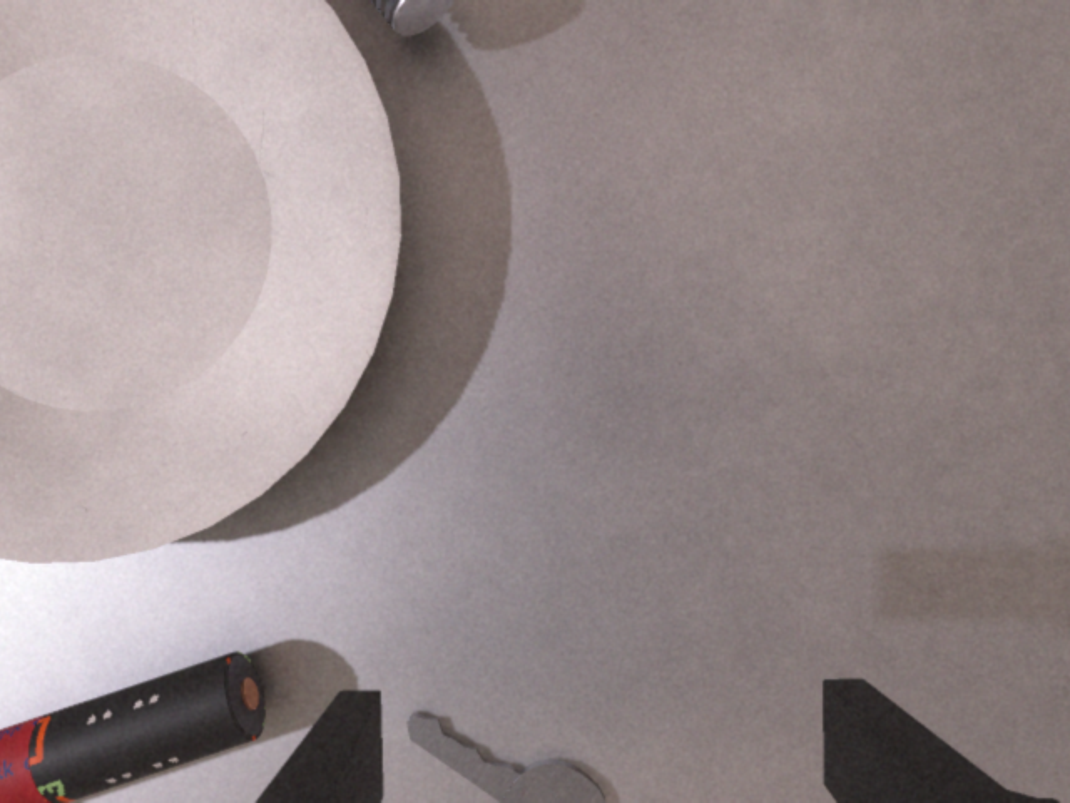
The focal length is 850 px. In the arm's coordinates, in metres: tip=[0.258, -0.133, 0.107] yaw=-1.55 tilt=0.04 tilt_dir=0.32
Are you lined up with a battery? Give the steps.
Battery: at (109, 738)
Going straight down, the gripper lands at: (575, 602)
Gap right in the image ≈ -0.106 m
Gap up in the image ≈ -0.024 m
Image right, in the arm's axes = (cos(yaw), sin(yaw)) = (cos(-1.55), sin(-1.55)) = (0.021, -1.000)
Image up, in the arm's axes = (-sin(yaw), cos(yaw)) = (1.000, 0.021)
Move = gap right × image right + gap up × image up = -0.106 × (0.021, -1.000) + (-0.024) × (1.000, 0.021) = (-0.026, 0.105) m
Goal = tip + move = (0.258, -0.133) + (-0.026, 0.105) = (0.232, -0.028) m
Distance to move = √((-0.026)² + 0.105²) = 0.108 m
Lined up (within 0.02 m)? 0.108 ≥ 0.02, so no
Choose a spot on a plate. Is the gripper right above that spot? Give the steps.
Plate: at (94, 261)
Going straight down, the gripper lands at: (575, 602)
Gap right in the image ≈ -0.116 m
Gap up in the image ≈ 0.086 m
Image right, in the arm's axes = (cos(yaw), sin(yaw)) = (cos(-1.55), sin(-1.55)) = (0.021, -1.000)
Image up, in the arm's axes = (-sin(yaw), cos(yaw)) = (1.000, 0.021)
Move = gap right × image right + gap up × image up = -0.116 × (0.021, -1.000) + 0.086 × (1.000, 0.021) = (0.084, 0.118) m
Goal = tip + move = (0.258, -0.133) + (0.084, 0.118) = (0.342, -0.015) m
Distance to move = √(0.084² + 0.118²) = 0.145 m
Lined up (within 0.02 m)? 0.145 ≥ 0.02, so no
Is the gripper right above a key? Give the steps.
Key: at (502, 775)
Going straight down, the gripper lands at: (575, 602)
Gap right in the image ≈ -0.019 m
Gap up in the image ≈ -0.042 m
Image right, in the arm's axes = (cos(yaw), sin(yaw)) = (cos(-1.55), sin(-1.55)) = (0.021, -1.000)
Image up, in the arm's axes = (-sin(yaw), cos(yaw)) = (1.000, 0.021)
Move = gap right × image right + gap up × image up = -0.019 × (0.021, -1.000) + (-0.042) × (1.000, 0.021) = (-0.042, 0.018) m
Goal = tip + move = (0.258, -0.133) + (-0.042, 0.018) = (0.216, -0.115) m
Distance to move = √((-0.042)² + 0.018²) = 0.046 m
Lined up (within 0.02 m)? 0.046 ≥ 0.02, so no
